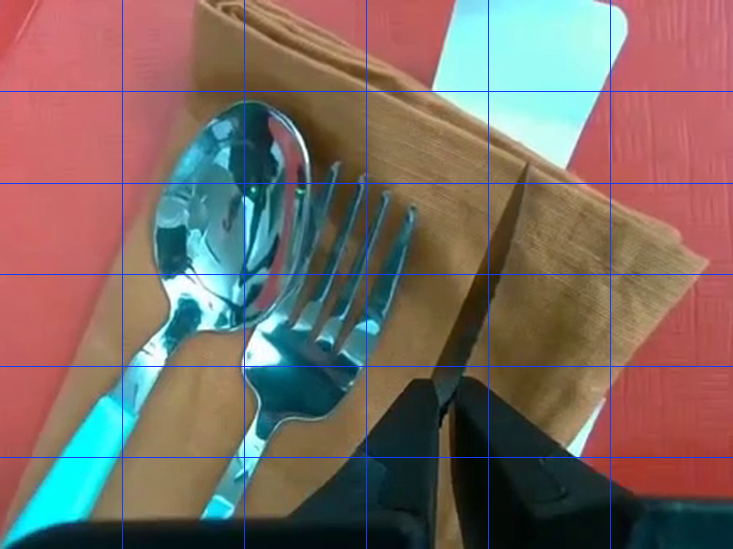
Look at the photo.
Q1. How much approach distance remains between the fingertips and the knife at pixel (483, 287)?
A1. ~1.6 centimeters

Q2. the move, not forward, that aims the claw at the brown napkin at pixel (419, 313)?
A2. left by 0.3 centimeters; up by 1.0 centimeters

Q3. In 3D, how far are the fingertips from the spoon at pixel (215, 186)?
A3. ~7.0 centimeters

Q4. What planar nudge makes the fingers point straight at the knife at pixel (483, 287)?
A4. right by 1.1 centimeters; up by 1.8 centimeters

